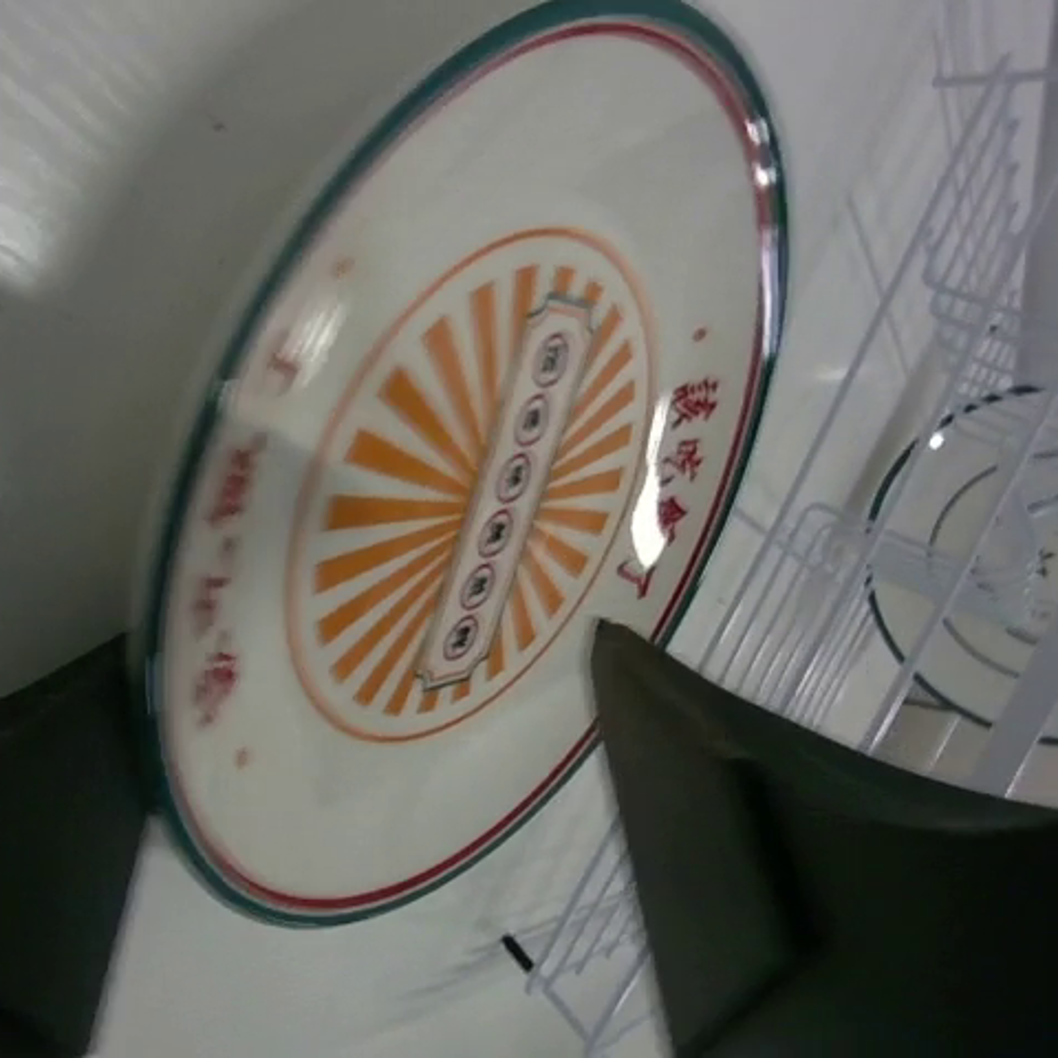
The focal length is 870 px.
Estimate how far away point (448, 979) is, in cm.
31.4
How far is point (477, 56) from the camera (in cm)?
12.3
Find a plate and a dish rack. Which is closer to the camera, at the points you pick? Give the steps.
Plate: pixel (468, 446), depth ≈ 18.6 cm
Dish rack: pixel (792, 640), depth ≈ 48.1 cm
Comparison: 18.6 < 48.1
Closer to the camera: plate
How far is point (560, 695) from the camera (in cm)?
26.0
